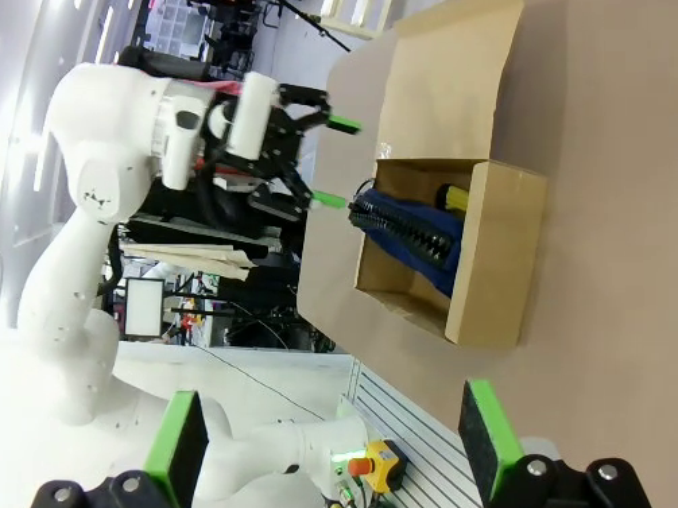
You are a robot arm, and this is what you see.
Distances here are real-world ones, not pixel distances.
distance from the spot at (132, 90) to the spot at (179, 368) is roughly 1.57 m
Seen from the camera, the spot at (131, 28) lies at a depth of 5.82 m.
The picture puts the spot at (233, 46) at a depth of 6.20 m.
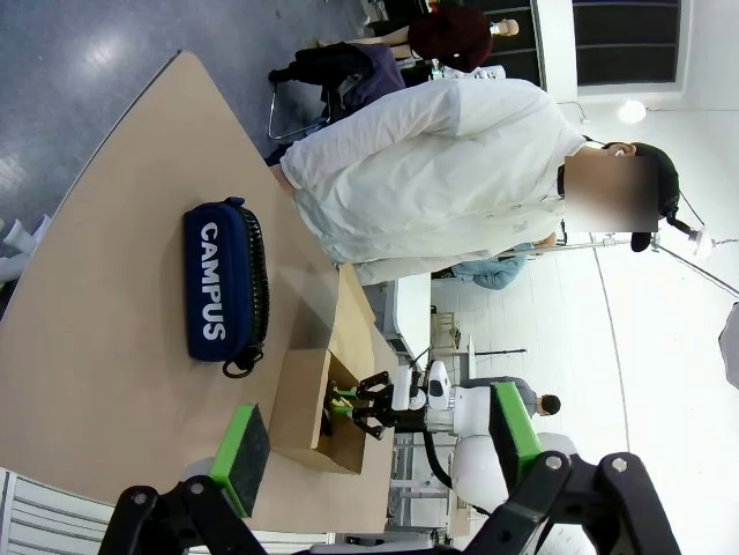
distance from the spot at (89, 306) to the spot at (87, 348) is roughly 0.04 m
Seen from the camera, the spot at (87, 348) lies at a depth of 0.36 m.
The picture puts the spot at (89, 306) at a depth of 0.37 m.
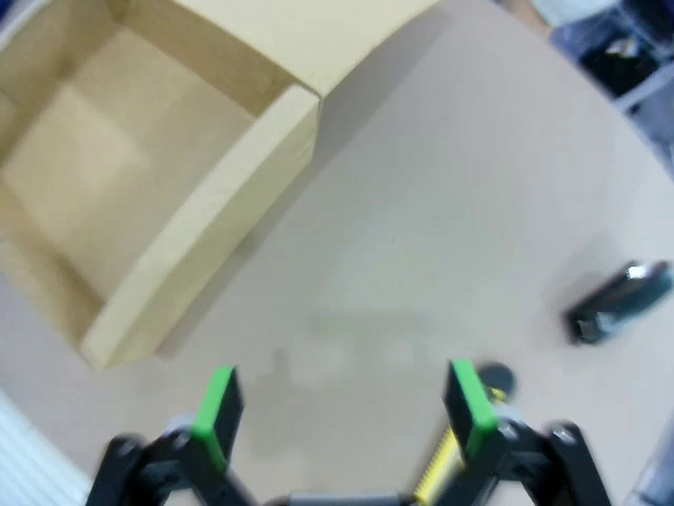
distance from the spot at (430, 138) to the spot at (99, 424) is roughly 0.33 m
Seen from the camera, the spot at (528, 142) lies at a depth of 0.30 m.
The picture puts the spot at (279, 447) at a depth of 0.24 m.
